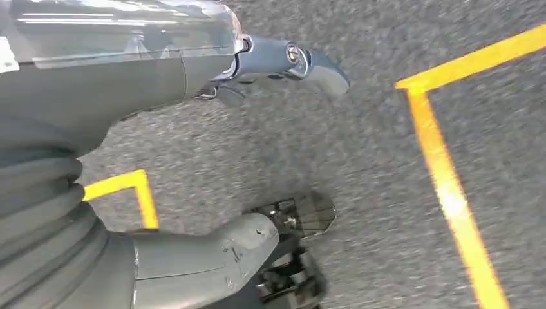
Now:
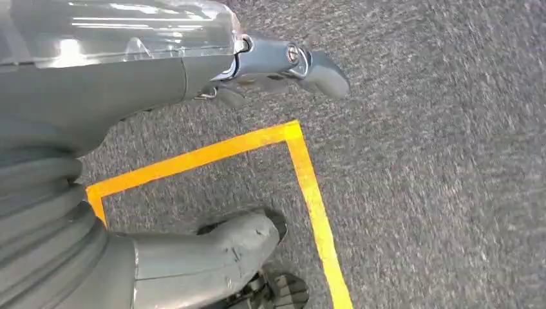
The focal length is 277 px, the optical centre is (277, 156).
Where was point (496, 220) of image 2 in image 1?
out of view
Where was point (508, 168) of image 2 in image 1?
out of view
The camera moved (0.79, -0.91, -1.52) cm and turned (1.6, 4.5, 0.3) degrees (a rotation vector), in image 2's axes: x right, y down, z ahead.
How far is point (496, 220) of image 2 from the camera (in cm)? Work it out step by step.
Match in image 1: out of view, so can't triangulate
Depth by eye: about 33.8 cm
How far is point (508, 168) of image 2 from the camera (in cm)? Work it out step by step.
Match in image 1: out of view, so can't triangulate
Depth by eye: about 33.8 cm
